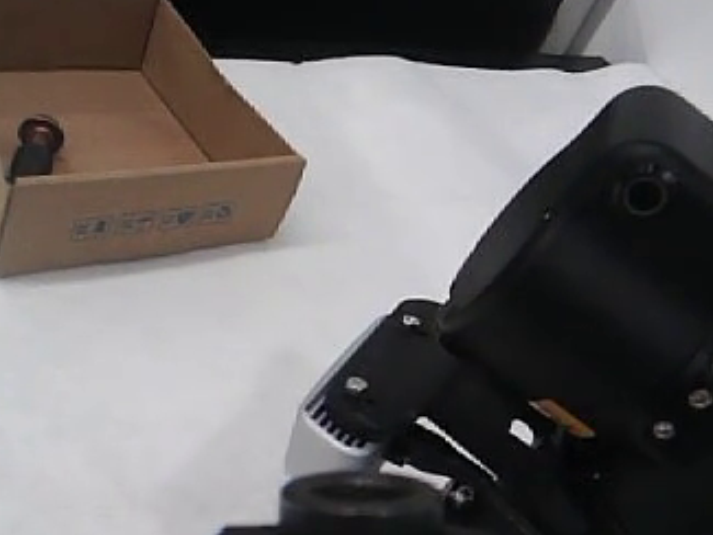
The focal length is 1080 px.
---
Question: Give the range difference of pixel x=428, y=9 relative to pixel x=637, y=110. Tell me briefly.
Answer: About 58.3 cm further away.

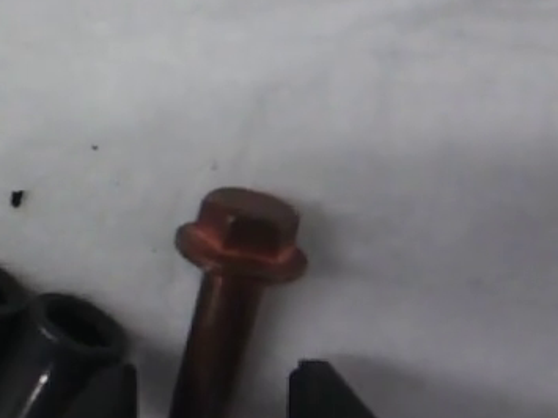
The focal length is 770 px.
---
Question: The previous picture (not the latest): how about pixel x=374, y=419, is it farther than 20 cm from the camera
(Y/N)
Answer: Y

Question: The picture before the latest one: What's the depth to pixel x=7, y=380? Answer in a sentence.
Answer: I'd say 40.4 cm.

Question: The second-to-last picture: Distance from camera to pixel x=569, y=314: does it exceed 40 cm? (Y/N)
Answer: N

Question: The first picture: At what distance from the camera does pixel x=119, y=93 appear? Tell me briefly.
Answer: Estimated at 58.2 cm.

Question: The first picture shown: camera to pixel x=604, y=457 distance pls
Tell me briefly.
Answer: Roughly 26.1 cm.

